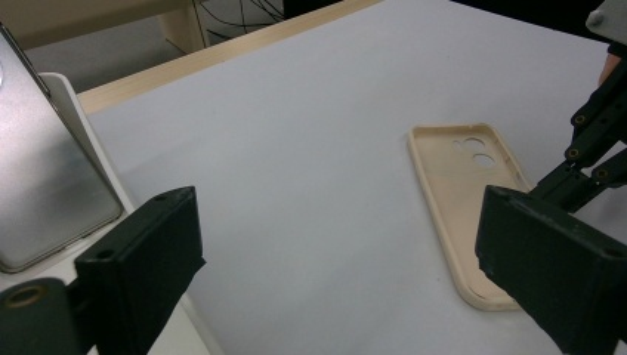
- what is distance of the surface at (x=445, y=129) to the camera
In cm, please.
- around 30.7 cm
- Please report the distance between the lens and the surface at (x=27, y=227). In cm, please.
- around 21.1 cm
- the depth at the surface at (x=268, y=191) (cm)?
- around 26.5 cm
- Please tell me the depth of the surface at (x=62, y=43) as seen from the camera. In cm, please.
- around 206.3 cm
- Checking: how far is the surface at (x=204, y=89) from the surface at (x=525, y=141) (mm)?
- around 342 mm
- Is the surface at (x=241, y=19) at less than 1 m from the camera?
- no
